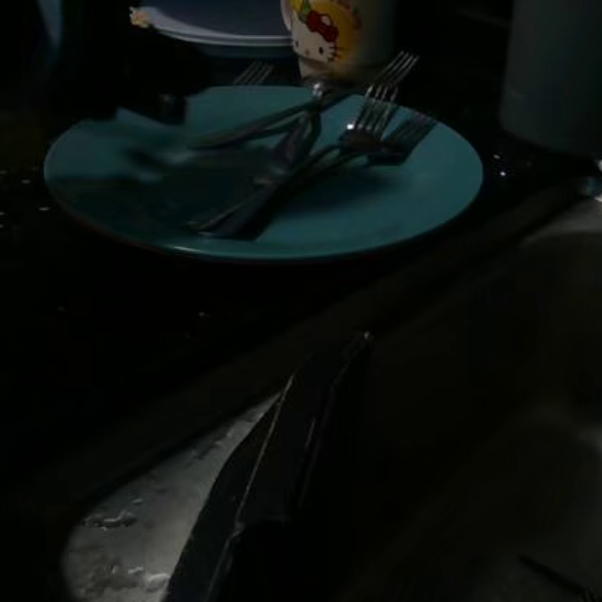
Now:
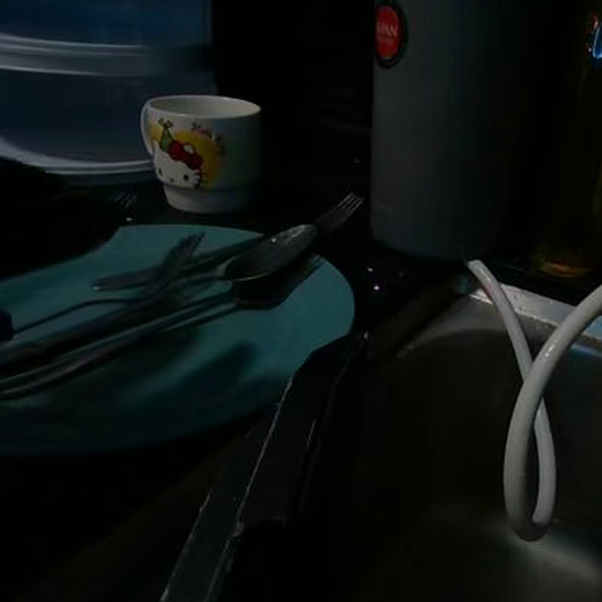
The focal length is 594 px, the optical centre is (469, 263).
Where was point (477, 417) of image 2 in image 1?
[589, 323]
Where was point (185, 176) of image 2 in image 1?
[320, 49]
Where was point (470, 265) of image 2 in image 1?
[600, 164]
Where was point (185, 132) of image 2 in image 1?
[324, 2]
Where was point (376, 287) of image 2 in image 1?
[502, 173]
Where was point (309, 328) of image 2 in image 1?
[435, 200]
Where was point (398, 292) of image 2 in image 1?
[524, 182]
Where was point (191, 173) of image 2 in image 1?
[326, 46]
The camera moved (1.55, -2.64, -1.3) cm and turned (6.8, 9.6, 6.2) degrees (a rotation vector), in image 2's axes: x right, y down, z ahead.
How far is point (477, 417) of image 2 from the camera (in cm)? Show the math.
Match in image 1: (589, 323)
Lens distortion: small
Corrected for the turn = (589, 323) rotated by (-6.8, -9.6, -6.2) degrees = (499, 385)
Shift in y = 385 − 417 = -32 px
Pixels from centre = 385 − 263 = 122 px
Depth = (focal length × move down − pixels from centre × move ahead) ÷ shift = (594 × (-2.64) − 122 × (-1.3)) ÷ (-32) = (-1568.16 − (-158.6)) ÷ (-32) = -1409.56 ÷ (-32) = 44.0 cm
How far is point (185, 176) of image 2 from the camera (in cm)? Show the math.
Match in image 1: (320, 49)
Lens distortion: small
Corrected for the turn = (320, 49) rotated by (-6.8, -9.6, -6.2) degrees = (196, 138)
Shift in y = 138 − 176 = -38 px
Pixels from centre = 138 − 263 = -125 px
Depth = (focal length × move down − pixels from centre × move ahead) ÷ shift = (594 × (-2.64) − (-125) × (-1.3)) ÷ (-38) = (-1568.16 − 162.5) ÷ (-38) = -1730.66 ÷ (-38) = 45.5 cm
